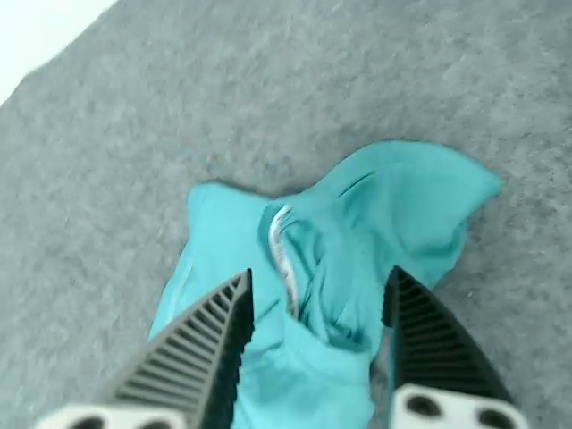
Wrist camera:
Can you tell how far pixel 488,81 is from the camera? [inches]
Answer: 11.2 in
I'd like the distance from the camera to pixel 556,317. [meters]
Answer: 0.246 m
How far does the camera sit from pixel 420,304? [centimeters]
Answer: 10.7 cm
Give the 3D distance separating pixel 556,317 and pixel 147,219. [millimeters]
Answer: 302 mm
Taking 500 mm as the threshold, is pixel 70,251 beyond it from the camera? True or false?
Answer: false
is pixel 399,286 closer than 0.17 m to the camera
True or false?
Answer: true
